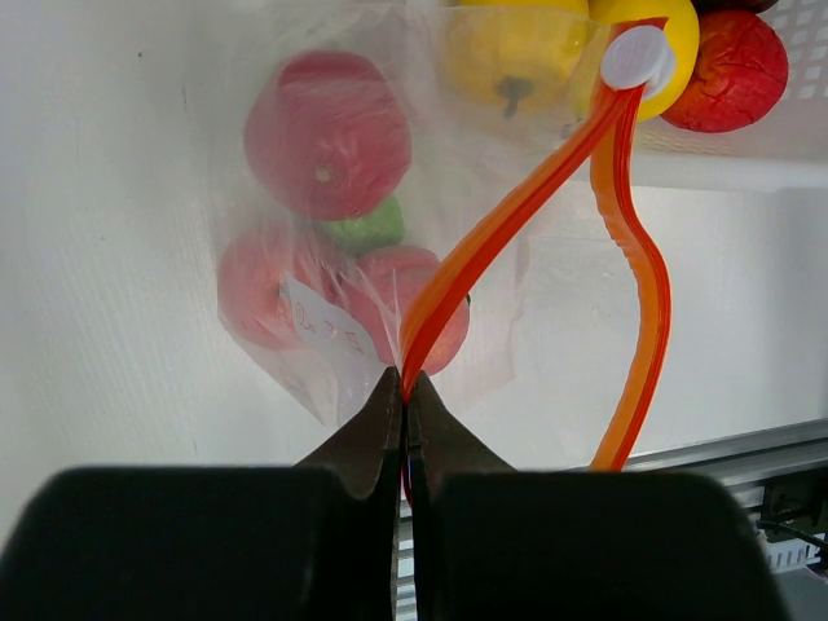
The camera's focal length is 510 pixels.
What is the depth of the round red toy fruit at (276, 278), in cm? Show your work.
Physical span ~ 8.4 cm
Opposite edges: (262, 345), (287, 228)
Span in the image = sqrt((287 - 262)**2 + (345 - 228)**2) = 120 px
Distance = focal length * physical span / span in the image = 510 * 8.4 / 120 = 35.7 cm
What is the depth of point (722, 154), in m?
0.264
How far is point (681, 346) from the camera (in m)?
0.408
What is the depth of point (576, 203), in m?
0.357
